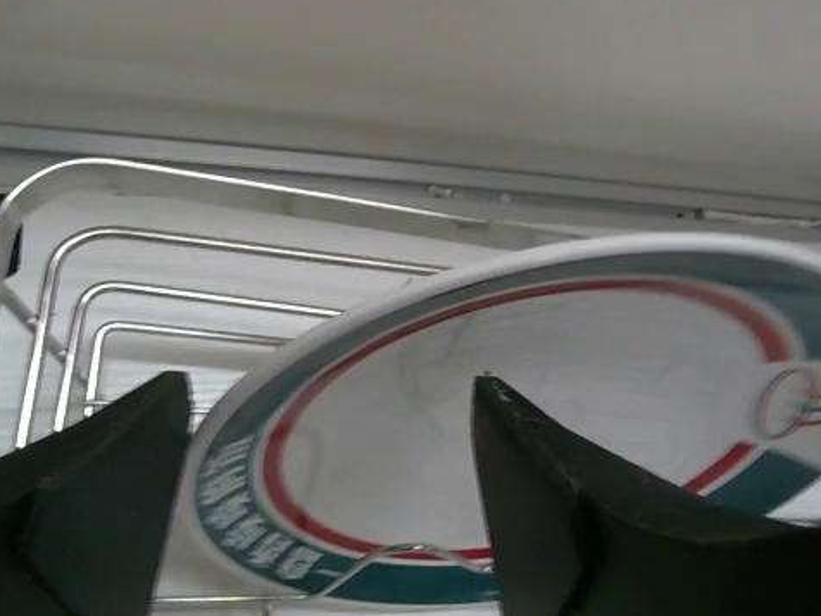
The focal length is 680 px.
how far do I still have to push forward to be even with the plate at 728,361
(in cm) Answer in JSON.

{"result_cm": 1.1}

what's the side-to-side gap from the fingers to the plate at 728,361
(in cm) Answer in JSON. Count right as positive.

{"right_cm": 9.4}

